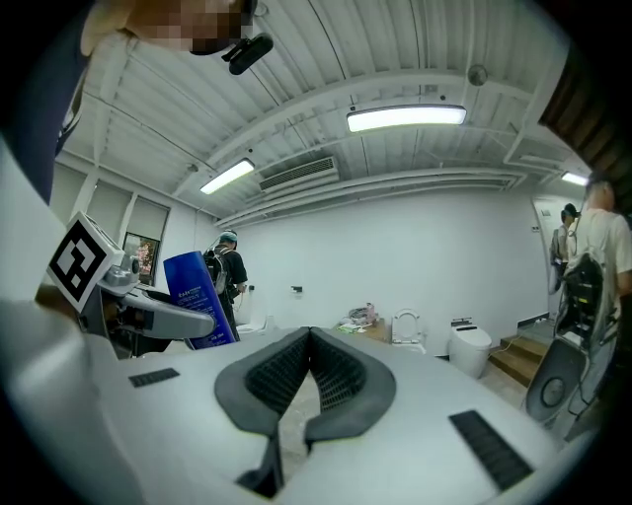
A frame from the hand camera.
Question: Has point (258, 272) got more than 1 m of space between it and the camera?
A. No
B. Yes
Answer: B. Yes

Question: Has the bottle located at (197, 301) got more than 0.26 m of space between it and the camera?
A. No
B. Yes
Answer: A. No

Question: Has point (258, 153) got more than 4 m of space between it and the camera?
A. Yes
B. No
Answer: B. No

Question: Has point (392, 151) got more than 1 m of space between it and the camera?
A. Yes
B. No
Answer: A. Yes

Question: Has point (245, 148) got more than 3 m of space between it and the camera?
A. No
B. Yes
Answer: A. No

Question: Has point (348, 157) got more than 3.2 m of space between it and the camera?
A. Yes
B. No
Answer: B. No

